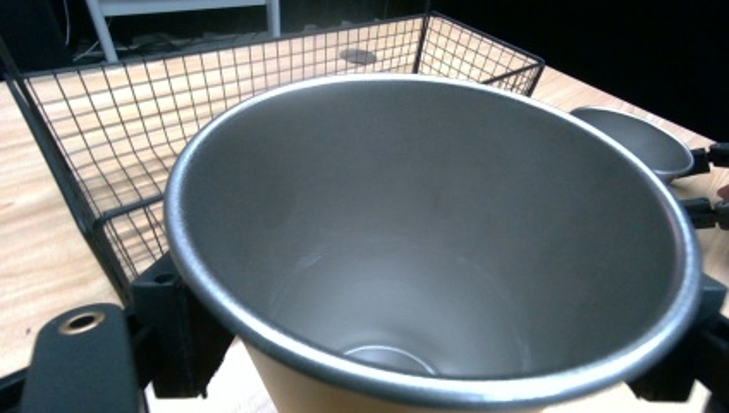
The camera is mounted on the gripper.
In three-dimensional space, how far apart are the point at (x=76, y=238) and the point at (x=379, y=97)? [inches] -> Approximately 9.2 in.
How far off is the point at (x=389, y=233) from the point at (x=122, y=74)? [inches] -> Roughly 15.4 in.
Pick the farther one: the point at (x=451, y=40) or the point at (x=379, y=97). -> I think the point at (x=451, y=40).
what is distance of the point at (x=389, y=233) to the camera
[inches] -> 4.4 in from the camera.
How far off is the point at (x=193, y=71) from whoever took this picture? [inches] -> The point at (x=193, y=71) sits about 15.8 in away.
does the camera sit more than 20 in from the point at (x=76, y=238)
True or false? -> False.
Measured from the camera, is the point at (x=229, y=21) farther than the point at (x=122, y=74)? True or false? -> True.
